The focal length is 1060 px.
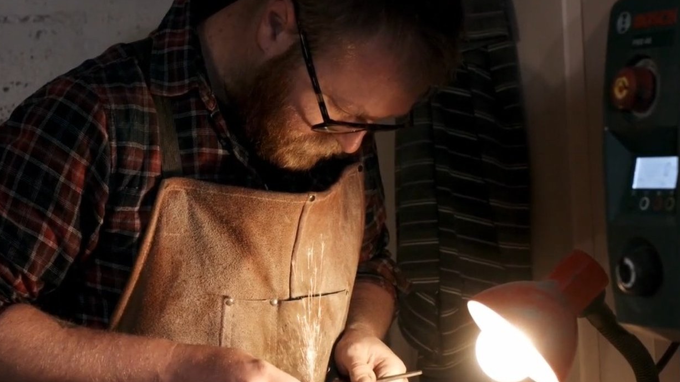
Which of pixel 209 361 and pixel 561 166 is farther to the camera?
pixel 561 166

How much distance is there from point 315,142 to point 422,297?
23.1 inches

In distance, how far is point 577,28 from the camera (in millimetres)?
1822

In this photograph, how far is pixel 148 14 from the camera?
2.24m

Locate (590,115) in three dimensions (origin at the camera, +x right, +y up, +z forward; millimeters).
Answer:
(418, 127, 1798)

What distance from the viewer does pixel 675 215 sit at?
0.98 metres

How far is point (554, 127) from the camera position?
1.89 meters

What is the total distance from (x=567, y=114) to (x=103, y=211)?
33.4 inches

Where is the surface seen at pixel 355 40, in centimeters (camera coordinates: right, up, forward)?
(2, 19, 138)

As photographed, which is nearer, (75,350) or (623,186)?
(623,186)

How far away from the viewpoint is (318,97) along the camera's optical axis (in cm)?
142

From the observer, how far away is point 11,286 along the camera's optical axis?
1362mm

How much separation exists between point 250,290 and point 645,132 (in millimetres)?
657

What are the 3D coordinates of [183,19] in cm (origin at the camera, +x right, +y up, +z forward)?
(-23, 25, 154)

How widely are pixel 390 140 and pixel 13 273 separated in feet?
3.60

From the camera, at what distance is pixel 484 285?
6.36 feet

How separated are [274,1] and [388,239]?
0.56 metres

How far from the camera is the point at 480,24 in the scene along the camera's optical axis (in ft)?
6.34

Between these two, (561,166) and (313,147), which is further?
(561,166)

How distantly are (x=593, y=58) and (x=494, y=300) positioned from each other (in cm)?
79

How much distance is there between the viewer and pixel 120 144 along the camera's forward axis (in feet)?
4.66

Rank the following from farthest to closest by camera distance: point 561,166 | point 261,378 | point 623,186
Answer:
point 561,166 > point 261,378 > point 623,186

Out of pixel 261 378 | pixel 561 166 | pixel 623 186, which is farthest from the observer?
pixel 561 166
